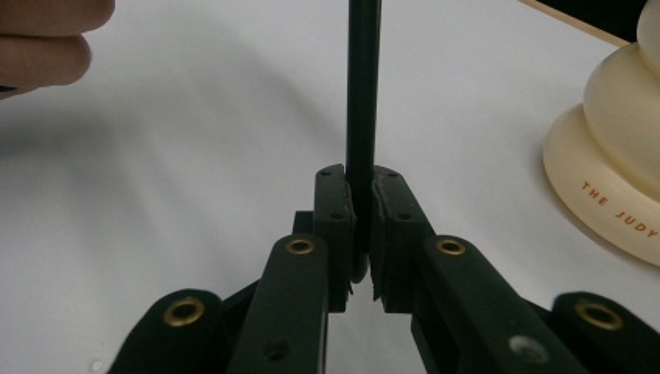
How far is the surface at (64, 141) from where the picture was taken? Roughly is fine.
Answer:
About 16cm.
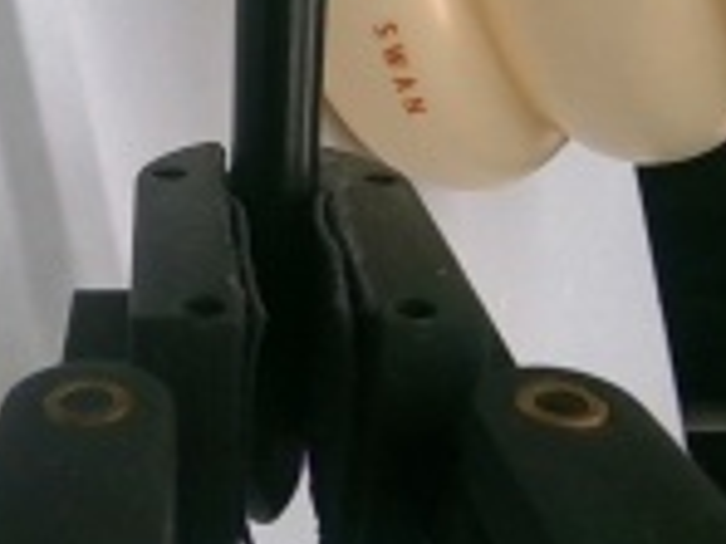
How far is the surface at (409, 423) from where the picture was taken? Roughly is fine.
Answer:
About 8cm.
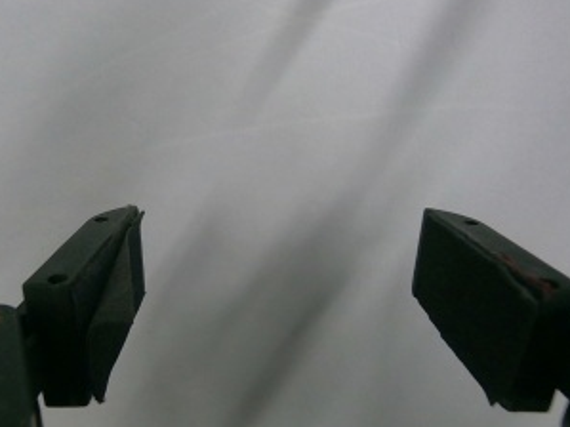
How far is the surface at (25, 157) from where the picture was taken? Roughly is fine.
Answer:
About 12cm.
